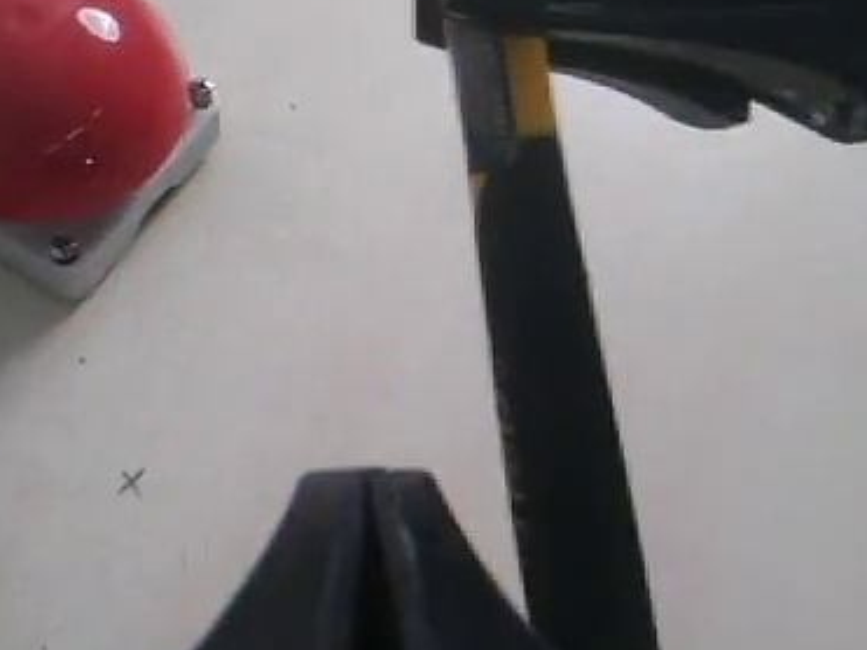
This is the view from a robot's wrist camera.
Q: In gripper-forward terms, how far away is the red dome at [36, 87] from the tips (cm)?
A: around 22.7 centimetres
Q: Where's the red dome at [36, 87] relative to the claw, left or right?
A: left
